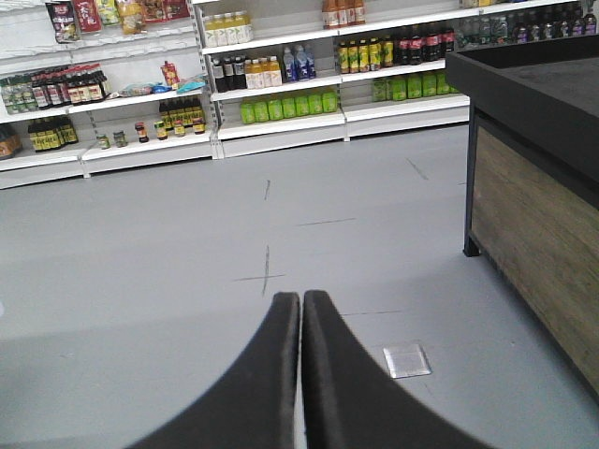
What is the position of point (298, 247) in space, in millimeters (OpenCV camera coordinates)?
(0, 161, 1993)

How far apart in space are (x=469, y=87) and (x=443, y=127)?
74.84 inches

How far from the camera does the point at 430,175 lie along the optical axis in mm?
2499

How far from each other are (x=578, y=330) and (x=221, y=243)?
150.9 cm

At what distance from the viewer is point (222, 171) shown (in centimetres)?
299.1

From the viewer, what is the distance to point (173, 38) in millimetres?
3272

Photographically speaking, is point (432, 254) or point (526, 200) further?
point (432, 254)

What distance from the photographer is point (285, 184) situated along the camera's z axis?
2.645m

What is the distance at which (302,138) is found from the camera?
3212 mm

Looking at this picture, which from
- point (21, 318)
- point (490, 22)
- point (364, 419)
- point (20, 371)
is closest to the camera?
point (364, 419)

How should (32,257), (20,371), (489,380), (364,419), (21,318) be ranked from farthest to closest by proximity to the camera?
(32,257)
(21,318)
(20,371)
(489,380)
(364,419)

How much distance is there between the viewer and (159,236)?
2.354 meters

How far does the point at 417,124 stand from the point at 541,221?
2107 mm

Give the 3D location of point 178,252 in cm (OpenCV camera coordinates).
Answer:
(-55.6, 19.6, 216.0)

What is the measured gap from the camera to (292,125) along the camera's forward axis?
10.507ft

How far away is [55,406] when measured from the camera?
1.395 metres

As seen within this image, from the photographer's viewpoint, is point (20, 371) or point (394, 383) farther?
point (20, 371)

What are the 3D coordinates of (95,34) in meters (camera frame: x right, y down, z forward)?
(-1.391, -1.215, 3.227)

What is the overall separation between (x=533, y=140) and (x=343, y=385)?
1.123 m

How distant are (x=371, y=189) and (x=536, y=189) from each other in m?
1.267

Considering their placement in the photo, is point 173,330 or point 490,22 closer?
point 173,330

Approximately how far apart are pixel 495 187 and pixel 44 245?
220.1 cm

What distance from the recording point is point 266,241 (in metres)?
2.071
